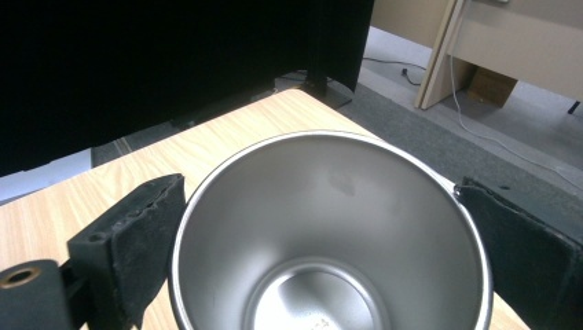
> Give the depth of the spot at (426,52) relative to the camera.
about 2196 millimeters
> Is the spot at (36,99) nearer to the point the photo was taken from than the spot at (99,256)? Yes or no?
no
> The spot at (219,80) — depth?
about 1112 millimeters
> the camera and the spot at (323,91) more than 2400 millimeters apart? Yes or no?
no
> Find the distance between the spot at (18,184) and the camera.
about 1110 millimeters
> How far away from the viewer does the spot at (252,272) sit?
about 105 millimeters
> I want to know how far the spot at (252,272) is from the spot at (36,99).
about 981 millimeters
